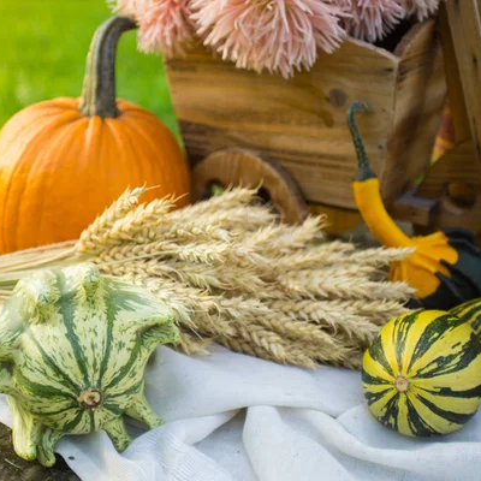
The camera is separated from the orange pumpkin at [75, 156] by 88.3 cm.
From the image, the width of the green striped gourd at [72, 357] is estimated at 12.5 cm.
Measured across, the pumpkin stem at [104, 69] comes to 2.5 cm.
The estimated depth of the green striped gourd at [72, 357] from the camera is 67.5 cm.
